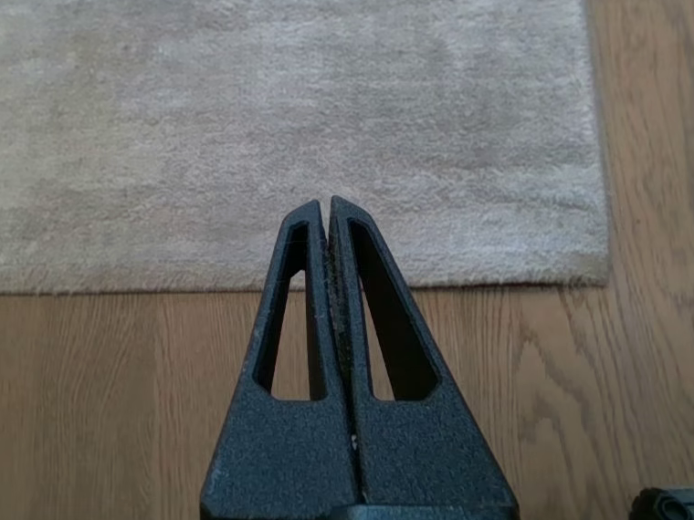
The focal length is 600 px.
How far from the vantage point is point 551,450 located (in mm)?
632

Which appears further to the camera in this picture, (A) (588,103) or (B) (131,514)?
(A) (588,103)

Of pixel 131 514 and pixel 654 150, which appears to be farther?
pixel 654 150

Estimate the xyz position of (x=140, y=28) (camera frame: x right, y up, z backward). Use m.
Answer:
(-0.249, 0.278, -0.677)

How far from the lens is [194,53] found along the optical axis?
676mm

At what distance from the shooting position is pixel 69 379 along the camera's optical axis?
61.4cm

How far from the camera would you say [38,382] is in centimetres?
61.2

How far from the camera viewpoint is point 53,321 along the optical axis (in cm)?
62.3

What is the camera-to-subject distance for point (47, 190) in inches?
25.07

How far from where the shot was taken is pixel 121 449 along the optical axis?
60.5 centimetres

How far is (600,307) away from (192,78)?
1.702 feet

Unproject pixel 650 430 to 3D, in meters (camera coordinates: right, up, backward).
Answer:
(0.305, -0.174, -0.641)

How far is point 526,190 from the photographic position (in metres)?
0.668

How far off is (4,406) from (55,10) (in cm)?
47.3

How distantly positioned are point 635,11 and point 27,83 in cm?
72.1

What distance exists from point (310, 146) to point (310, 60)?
10.6cm

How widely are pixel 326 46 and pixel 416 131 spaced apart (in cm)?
14.7

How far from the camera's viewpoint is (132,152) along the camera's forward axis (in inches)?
25.62

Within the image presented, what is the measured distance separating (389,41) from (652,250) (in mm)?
370

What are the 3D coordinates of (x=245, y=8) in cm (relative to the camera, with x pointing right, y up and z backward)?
(-12.3, 30.0, -69.0)
